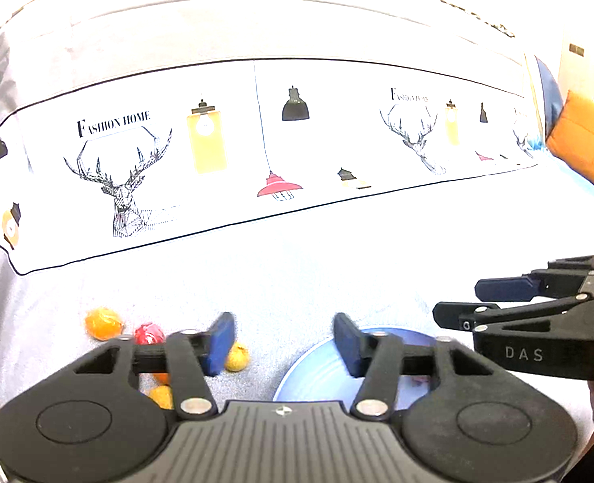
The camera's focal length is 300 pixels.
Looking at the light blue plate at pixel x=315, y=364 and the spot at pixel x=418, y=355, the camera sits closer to the spot at pixel x=418, y=355.
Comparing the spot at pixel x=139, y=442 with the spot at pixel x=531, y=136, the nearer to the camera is the spot at pixel x=139, y=442.
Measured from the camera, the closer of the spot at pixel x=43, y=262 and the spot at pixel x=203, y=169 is the spot at pixel x=43, y=262.
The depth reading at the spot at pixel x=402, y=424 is 2.1 inches.
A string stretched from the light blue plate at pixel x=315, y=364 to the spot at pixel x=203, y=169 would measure 14.4 inches.
